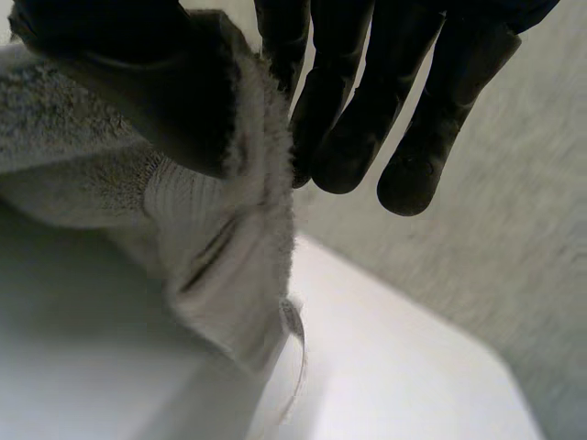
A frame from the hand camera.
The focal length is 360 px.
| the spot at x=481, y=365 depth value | 55.9cm |
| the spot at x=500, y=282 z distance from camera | 61.7cm |
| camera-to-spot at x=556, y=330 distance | 60.4cm |
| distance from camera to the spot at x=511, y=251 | 60.3cm |
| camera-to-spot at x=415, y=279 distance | 65.9cm |
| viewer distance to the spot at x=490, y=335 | 63.7cm |
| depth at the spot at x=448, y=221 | 62.5cm |
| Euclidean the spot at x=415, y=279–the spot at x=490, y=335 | 16.2cm |
